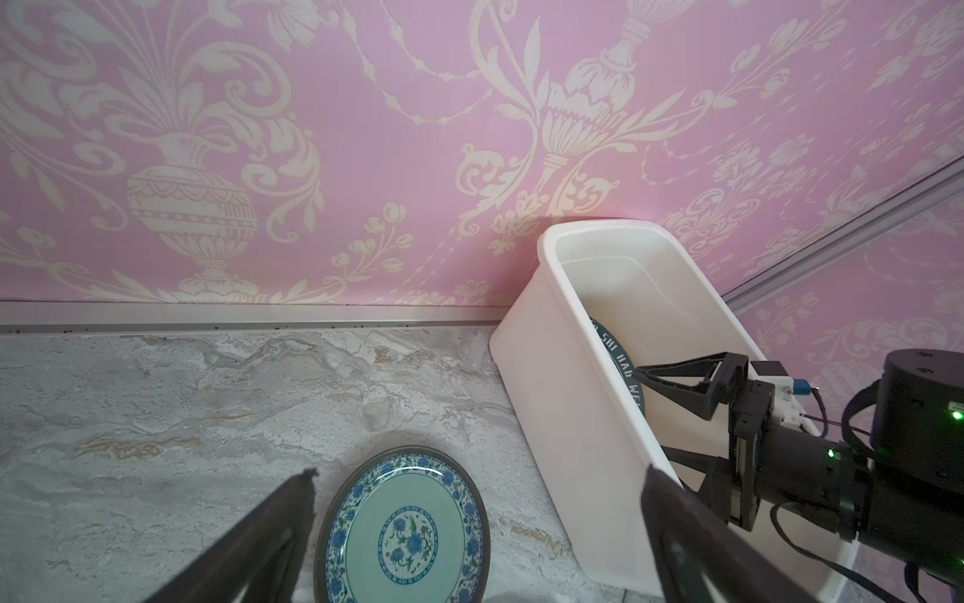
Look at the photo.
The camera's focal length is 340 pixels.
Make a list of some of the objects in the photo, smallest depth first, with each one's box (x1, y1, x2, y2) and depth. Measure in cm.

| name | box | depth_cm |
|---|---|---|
| white plastic bin | [491, 220, 857, 603] | 29.8 |
| blue floral plate | [314, 447, 490, 603] | 31.1 |

